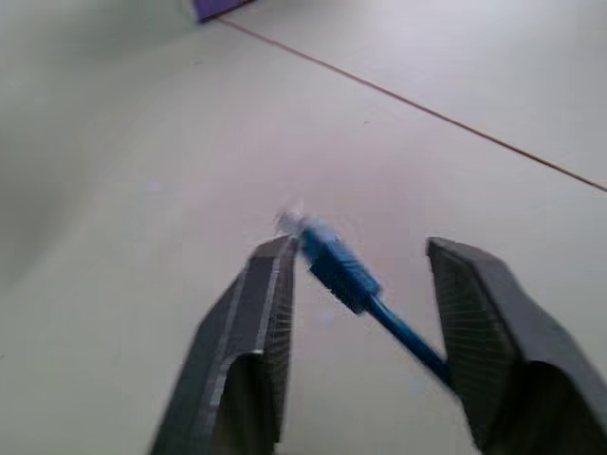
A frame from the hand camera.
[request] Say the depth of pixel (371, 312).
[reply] About 9.0 cm.
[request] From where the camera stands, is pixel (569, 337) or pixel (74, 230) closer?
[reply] Pixel (569, 337).
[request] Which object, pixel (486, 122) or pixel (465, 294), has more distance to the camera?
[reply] Pixel (486, 122).
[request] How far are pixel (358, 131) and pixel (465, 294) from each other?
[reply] About 11.4 cm.
